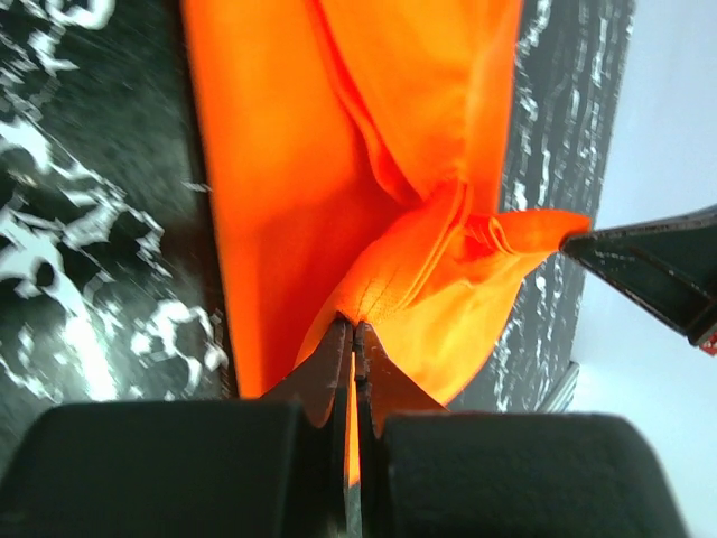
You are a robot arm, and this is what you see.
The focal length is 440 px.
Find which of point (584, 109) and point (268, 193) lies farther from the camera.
Point (584, 109).
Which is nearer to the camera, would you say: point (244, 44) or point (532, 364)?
Point (244, 44).
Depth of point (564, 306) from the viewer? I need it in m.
0.587 m.
